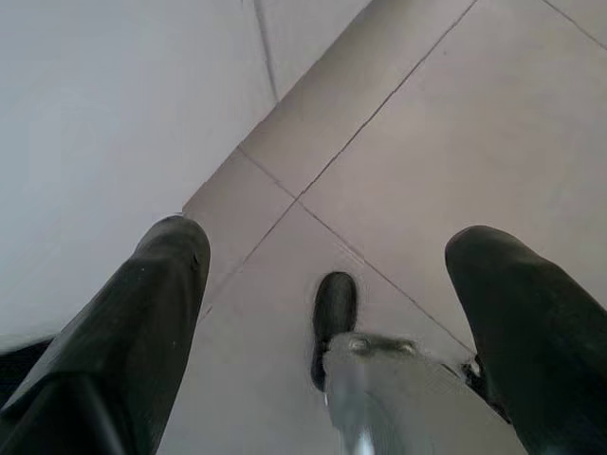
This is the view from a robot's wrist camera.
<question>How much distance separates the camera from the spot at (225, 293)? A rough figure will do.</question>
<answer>approx. 0.65 m</answer>
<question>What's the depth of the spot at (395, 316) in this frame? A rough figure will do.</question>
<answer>approx. 0.64 m</answer>
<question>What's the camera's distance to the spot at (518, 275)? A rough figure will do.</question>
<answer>approx. 0.08 m</answer>
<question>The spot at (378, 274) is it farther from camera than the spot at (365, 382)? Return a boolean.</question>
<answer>true</answer>
